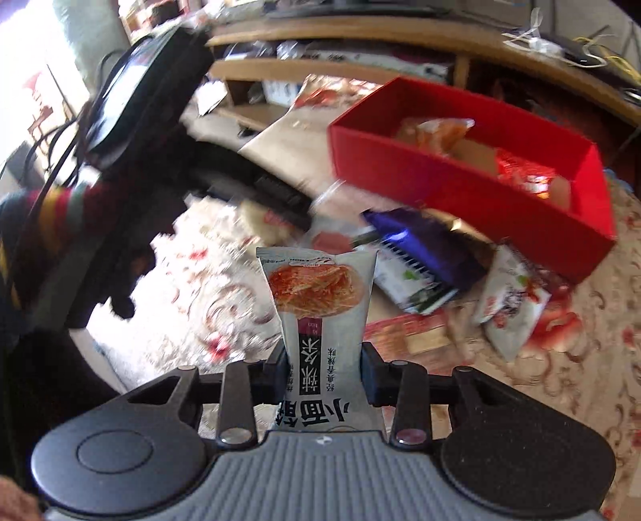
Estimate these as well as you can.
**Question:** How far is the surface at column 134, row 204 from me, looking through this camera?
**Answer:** 14.1 centimeters

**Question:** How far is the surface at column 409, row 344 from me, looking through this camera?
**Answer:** 19.1 centimeters

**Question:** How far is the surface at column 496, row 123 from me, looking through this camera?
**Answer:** 29.6 centimeters

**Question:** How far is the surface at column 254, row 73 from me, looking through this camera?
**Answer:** 57.9 centimeters

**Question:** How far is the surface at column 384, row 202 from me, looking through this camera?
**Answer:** 28.7 centimeters

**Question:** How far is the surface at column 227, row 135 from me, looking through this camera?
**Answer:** 95.4 centimeters

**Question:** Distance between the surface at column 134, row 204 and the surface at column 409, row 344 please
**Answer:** 19.2 centimeters

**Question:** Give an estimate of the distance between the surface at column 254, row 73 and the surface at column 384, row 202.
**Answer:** 55.6 centimeters

